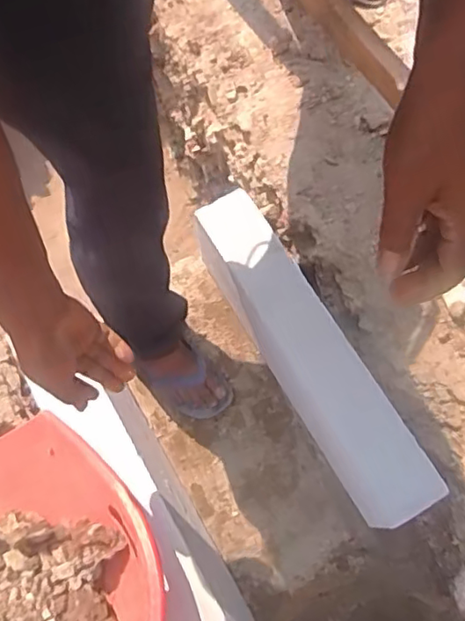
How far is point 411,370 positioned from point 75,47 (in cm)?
70.5

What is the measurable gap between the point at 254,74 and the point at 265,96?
0.065 m

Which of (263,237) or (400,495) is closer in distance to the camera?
(400,495)

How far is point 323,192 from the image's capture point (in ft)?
3.468

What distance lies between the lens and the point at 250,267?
3.280 ft

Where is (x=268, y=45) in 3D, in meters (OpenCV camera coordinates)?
(0.075, -0.548, 1.205)

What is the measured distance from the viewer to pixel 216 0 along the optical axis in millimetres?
1267

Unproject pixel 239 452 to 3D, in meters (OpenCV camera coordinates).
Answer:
(0.014, 0.269, 1.122)

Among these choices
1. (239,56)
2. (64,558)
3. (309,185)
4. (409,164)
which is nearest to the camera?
(409,164)

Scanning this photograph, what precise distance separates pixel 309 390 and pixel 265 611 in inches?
17.00

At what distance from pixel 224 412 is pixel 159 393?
0.426ft

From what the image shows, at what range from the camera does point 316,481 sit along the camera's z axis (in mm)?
1103

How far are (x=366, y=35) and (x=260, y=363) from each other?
2.001 ft

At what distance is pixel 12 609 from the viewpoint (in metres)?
0.773

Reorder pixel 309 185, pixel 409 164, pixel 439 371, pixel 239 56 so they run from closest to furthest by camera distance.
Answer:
pixel 409 164, pixel 439 371, pixel 309 185, pixel 239 56

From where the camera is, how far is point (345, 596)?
117.0 cm

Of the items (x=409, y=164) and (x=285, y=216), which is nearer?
(x=409, y=164)

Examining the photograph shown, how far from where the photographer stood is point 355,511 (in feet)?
3.533

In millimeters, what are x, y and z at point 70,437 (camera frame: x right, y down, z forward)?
(-232, 182, 856)

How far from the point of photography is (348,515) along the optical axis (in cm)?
107.9

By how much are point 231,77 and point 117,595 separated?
0.954 metres

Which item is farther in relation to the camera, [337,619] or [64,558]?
[337,619]

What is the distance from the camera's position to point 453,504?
98.7cm
